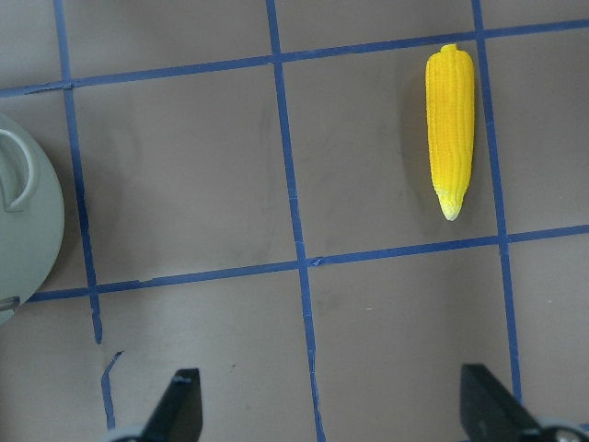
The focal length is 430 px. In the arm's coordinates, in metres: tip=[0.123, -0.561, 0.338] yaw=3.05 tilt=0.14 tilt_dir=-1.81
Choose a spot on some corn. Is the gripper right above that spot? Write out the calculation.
Corn: pixel (448, 133)
Going straight down, the gripper lands at: (304, 282)
Error right in the picture ≈ 0.155 m
Error up in the picture ≈ 0.158 m
Picture right, in the arm's axes = (cos(yaw), sin(yaw)) = (cos(3.05), sin(3.05)) = (-0.996, 0.091)
Picture up, in the arm's axes = (-sin(yaw), cos(yaw)) = (-0.091, -0.996)
Move = error right · picture right + error up · picture up = 0.155 · (-0.996, 0.091) + 0.158 · (-0.091, -0.996) = (-0.169, -0.143) m
Target = tip + move = (0.123, -0.561) + (-0.169, -0.143) = (-0.046, -0.704) m
Length of the move = √((-0.169)² + (-0.143)²) = 0.221 m
Lined up (within 0.02 m)? 0.221 ≥ 0.02, so no
